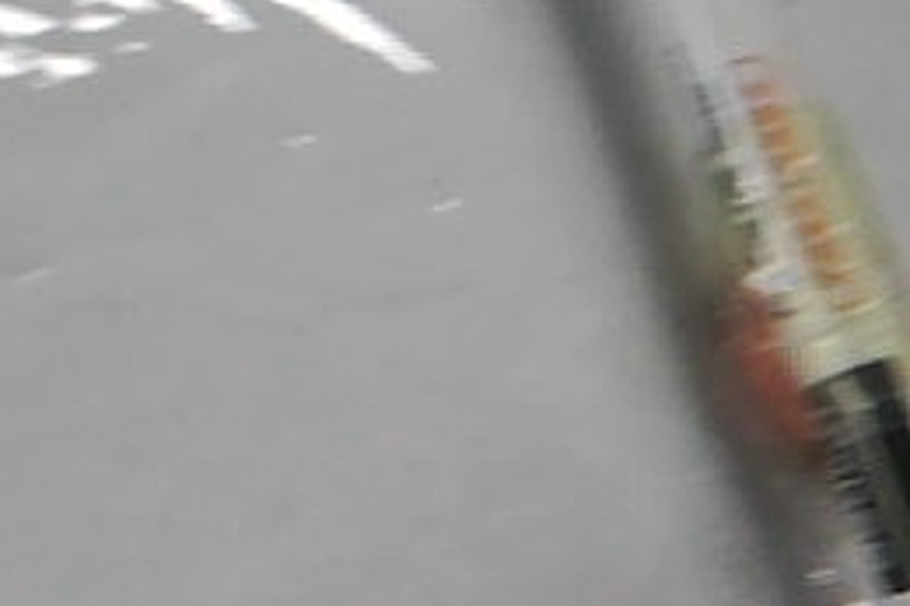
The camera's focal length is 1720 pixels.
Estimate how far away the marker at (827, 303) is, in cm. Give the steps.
True size ≈ 2.3 cm
Edge pixels: (725, 339), (900, 278)
Size in the image = √((900 − 725)² + (339 − 278)²) = 185 px
Depth = focal length × true size ÷ size in the image = 1720 × 2.3 ÷ 185 = 21.4 cm
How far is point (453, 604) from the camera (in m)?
0.20
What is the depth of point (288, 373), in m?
0.19
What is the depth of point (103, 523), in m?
0.18
